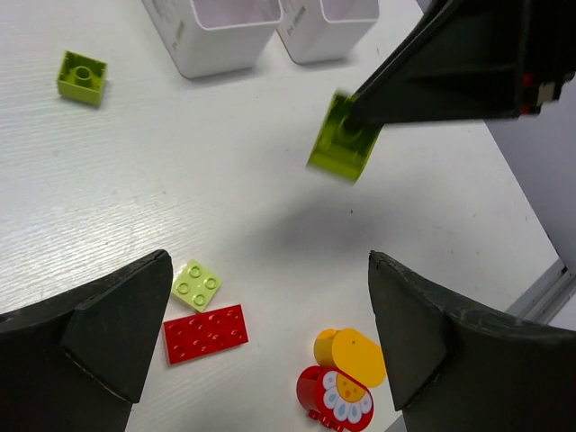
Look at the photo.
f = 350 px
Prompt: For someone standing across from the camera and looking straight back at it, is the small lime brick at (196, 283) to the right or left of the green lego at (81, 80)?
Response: left

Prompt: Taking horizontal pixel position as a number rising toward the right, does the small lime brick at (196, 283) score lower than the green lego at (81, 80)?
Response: no

